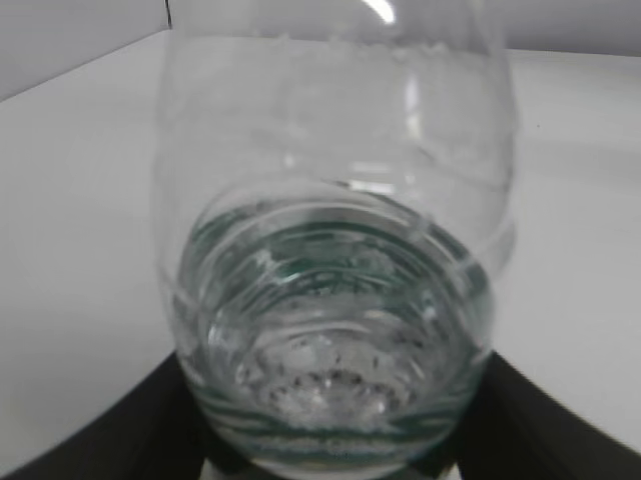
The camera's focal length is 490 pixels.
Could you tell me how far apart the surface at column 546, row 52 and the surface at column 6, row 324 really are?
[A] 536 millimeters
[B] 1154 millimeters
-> [A]
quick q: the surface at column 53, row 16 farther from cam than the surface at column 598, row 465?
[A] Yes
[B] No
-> [A]
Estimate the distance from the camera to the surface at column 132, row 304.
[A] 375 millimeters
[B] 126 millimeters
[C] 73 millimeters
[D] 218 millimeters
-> [D]
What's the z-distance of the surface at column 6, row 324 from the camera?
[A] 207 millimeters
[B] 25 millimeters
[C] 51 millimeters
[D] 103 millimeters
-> [A]
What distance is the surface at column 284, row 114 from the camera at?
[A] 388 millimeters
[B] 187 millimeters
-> [A]
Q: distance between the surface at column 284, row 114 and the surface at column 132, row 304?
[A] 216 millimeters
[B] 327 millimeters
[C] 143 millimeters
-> [A]
